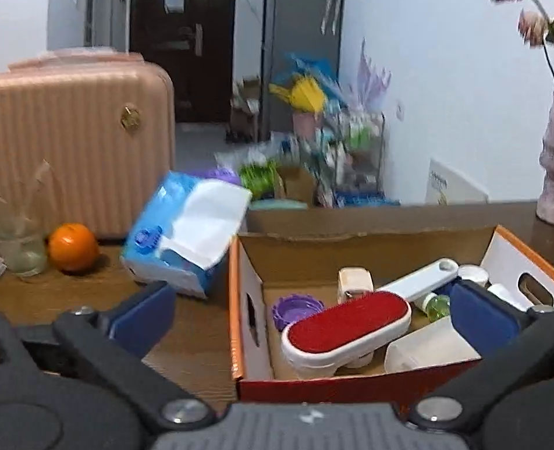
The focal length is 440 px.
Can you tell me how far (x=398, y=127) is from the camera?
2.007 meters

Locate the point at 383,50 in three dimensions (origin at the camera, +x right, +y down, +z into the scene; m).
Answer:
(0.564, -0.933, 2.154)

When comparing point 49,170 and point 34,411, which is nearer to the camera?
point 34,411

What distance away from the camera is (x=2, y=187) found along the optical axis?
0.509m

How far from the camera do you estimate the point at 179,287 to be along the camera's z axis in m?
0.476

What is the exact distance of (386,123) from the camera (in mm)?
2158

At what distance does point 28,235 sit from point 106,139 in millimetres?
165

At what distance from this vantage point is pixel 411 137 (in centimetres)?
187.5

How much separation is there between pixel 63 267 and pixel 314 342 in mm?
337

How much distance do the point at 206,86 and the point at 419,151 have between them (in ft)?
11.203

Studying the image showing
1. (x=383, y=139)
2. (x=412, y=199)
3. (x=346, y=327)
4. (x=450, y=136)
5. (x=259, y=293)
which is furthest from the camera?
(x=383, y=139)

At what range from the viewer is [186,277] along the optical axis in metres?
0.454

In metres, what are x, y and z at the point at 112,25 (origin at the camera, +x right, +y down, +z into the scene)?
(-1.700, -1.948, 3.828)

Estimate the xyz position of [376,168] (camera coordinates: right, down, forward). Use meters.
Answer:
(0.531, -0.300, 2.279)

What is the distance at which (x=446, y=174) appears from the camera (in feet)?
5.065

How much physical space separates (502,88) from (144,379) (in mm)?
1376

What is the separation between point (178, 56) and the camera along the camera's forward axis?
14.750ft

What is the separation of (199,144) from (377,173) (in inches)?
93.72

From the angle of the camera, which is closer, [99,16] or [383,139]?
[383,139]

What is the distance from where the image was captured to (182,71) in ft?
14.982

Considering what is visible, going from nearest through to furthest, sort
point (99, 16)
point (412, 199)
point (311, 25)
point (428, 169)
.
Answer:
point (428, 169)
point (412, 199)
point (311, 25)
point (99, 16)

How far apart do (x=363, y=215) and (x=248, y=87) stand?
153.09 inches

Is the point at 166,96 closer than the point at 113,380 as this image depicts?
No
